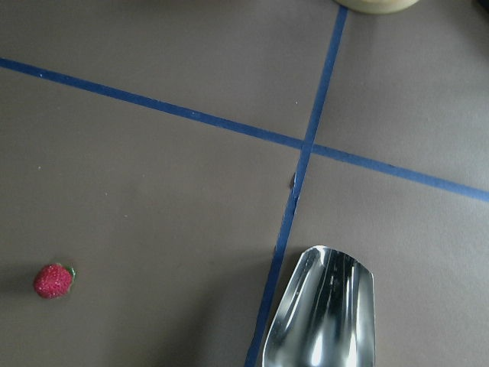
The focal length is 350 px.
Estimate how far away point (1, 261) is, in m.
0.345
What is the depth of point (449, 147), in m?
0.363
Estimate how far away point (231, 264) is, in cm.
34.7
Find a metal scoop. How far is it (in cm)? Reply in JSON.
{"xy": [323, 324], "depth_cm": 32.1}
